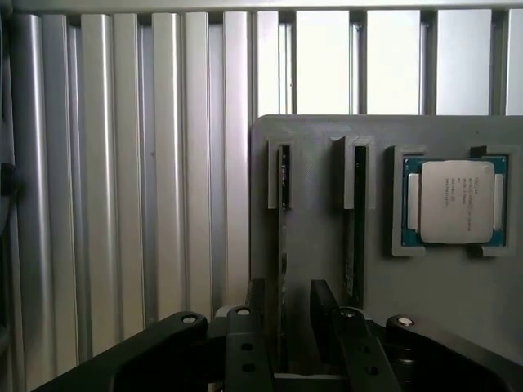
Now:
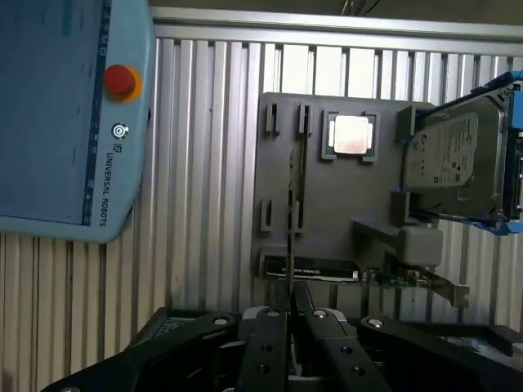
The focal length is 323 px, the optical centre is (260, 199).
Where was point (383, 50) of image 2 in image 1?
[509, 8]
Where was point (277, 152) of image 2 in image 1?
[293, 239]
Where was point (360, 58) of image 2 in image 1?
[462, 28]
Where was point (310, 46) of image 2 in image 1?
[352, 10]
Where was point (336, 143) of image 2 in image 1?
[423, 222]
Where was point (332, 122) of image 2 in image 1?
[413, 175]
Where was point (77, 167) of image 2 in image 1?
out of view
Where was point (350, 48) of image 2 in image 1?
[440, 10]
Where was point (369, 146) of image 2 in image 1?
[497, 224]
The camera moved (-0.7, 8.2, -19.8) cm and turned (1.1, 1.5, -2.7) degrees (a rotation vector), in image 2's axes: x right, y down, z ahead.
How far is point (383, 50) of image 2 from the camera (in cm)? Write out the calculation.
Same point in image 1: (509, 8)
Lens distortion: small
Without the rotation = (509, 8) rotated by (-1.1, -1.5, 2.7) degrees = (502, 31)
Shift in x = 502 - 383 = 119 px
Pixels from centre = 502 - 260 = 242 px
Depth = (focal length * move right - pixels from centre * move ahead) / shift = (323 * (-0.7) - 242 * (-19.8)) / 119 = (-226.1 - (-4791.6)) / 119 = 4565.5 / 119 = 38.4 cm
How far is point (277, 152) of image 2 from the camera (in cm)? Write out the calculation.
Same point in image 1: (293, 239)
Lens distortion: small
Without the rotation = (293, 239) rotated by (-1.1, -1.5, 2.7) degrees = (282, 247)
Shift in y = 247 - 152 = 95 px
Pixels from centre = 247 - 199 = 48 px
Depth = (focal length * move down - pixels from centre * move ahead) / shift = (323 * 8.2 - 48 * (-19.8)) / 95 = (2648.6 - (-950.4)) / 95 = 3599 / 95 = 37.9 cm
